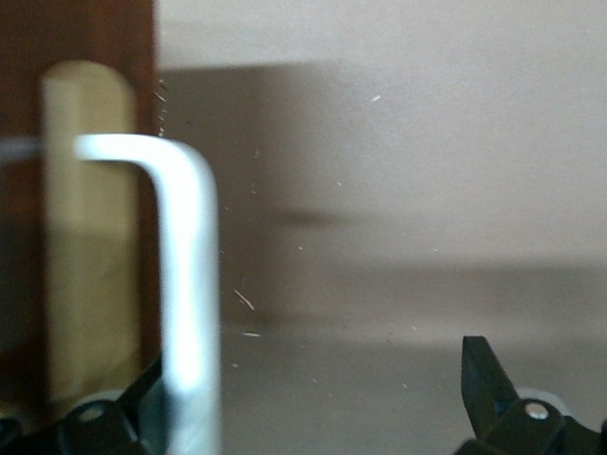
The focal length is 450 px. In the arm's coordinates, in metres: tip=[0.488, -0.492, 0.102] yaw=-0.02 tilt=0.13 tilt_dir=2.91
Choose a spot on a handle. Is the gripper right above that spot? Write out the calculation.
Handle: at (186, 283)
Going straight down, the gripper lands at: (367, 275)
Error right in the picture ≈ -0.032 m
Error up in the picture ≈ 0.038 m
Picture right, in the arm's axes = (cos(yaw), sin(yaw)) = (cos(-0.02), sin(-0.02)) = (1.000, -0.020)
Picture up, in the arm's axes = (-sin(yaw), cos(yaw)) = (0.020, 1.000)
Move = error right × picture right + error up × picture up = -0.032 × (1.000, -0.020) + 0.038 × (0.020, 1.000) = (-0.031, 0.039) m
Goal = tip + move = (0.488, -0.492) + (-0.031, 0.039) = (0.457, -0.453) m
Length of the move = √((-0.031)² + 0.039²) = 0.050 m
Lined up (within 0.02 m)? 0.050 ≥ 0.02, so no
